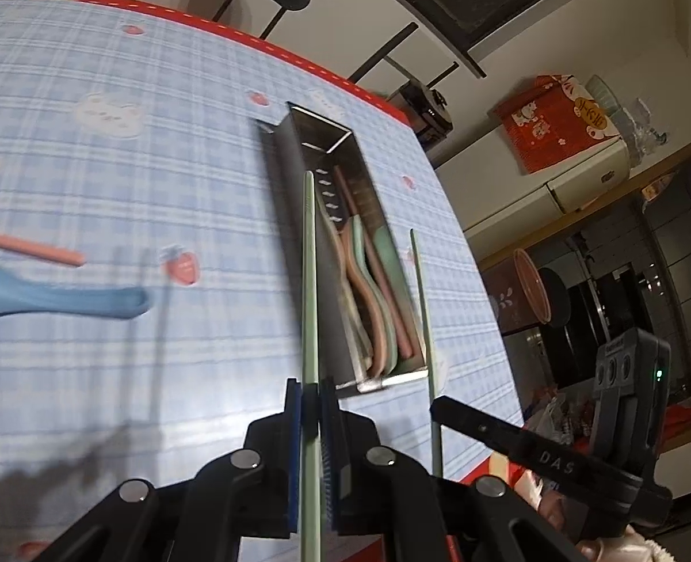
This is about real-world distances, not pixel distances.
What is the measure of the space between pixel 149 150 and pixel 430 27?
4.767 ft

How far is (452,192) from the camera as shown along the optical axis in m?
1.914

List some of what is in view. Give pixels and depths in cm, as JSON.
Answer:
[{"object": "metal tray", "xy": [327, 316], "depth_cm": 27.1}, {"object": "tablecloth", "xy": [77, 164], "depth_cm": 18.9}]

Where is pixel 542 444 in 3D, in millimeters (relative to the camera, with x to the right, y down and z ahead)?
(103, 81, 147)

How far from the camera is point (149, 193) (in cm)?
22.4

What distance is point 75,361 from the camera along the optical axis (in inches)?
5.82

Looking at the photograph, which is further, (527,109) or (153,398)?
(527,109)

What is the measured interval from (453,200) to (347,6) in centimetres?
118.9

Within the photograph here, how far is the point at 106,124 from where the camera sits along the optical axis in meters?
0.217

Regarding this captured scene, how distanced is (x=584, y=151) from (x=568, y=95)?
1.065 ft

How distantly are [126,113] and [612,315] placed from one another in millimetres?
3961

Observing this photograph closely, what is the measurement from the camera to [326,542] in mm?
202

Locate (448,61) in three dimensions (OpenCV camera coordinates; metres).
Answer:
(0.510, -1.034, 1.396)

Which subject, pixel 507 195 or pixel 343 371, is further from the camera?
pixel 507 195

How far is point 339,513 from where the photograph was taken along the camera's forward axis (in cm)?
6.5

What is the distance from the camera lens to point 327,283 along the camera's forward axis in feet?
0.890

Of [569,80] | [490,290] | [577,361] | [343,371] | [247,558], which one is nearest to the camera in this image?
[247,558]

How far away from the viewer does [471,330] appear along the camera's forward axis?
0.479m
